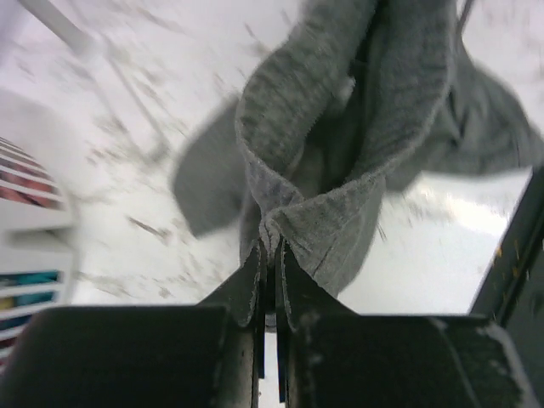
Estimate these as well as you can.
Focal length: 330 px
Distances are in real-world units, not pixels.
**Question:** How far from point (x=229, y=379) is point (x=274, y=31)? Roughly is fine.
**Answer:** 16 inches

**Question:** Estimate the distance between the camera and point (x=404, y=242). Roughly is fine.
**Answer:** 13 inches

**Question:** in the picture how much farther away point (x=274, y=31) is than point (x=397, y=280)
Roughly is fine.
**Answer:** 3 inches

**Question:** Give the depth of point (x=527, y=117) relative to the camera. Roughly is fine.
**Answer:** 12 inches

